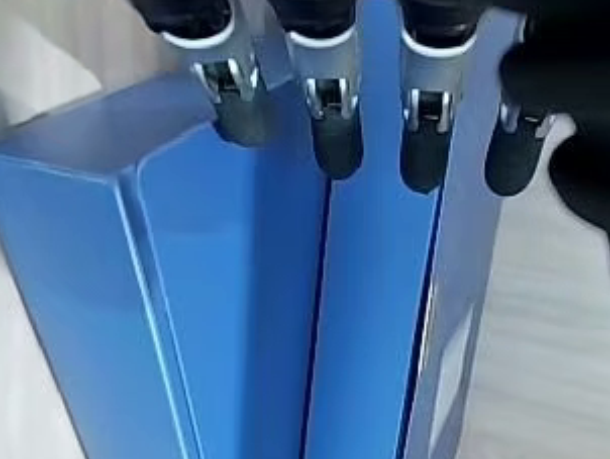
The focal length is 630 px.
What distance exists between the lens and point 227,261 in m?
0.19

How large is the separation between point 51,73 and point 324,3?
0.09m

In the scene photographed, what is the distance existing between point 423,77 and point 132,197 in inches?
2.70

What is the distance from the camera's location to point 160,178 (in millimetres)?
156

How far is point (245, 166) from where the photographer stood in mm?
187

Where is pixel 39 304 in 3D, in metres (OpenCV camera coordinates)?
(-0.069, 0.021, 0.174)

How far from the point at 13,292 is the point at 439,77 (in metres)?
0.12

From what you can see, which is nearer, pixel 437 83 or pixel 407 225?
pixel 437 83

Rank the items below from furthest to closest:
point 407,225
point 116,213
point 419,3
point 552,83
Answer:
1. point 407,225
2. point 116,213
3. point 419,3
4. point 552,83

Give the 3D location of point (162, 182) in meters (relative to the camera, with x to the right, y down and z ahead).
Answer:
(-0.033, -0.010, 0.157)

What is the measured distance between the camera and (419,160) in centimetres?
15.5

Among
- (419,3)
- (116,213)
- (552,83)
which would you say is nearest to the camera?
(552,83)

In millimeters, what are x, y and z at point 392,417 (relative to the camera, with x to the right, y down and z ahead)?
(34, 74, 241)

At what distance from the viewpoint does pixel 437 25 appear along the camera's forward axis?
121 mm

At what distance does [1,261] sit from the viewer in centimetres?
17.2

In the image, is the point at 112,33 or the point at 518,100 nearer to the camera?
the point at 518,100

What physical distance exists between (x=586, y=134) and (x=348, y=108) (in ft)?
0.27

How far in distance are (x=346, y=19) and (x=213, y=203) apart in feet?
0.22

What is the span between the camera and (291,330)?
0.23 m

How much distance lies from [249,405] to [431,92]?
12.3cm

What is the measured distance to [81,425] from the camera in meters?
0.20

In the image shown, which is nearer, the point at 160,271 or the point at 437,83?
the point at 437,83

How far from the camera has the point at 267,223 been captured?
20.4 cm
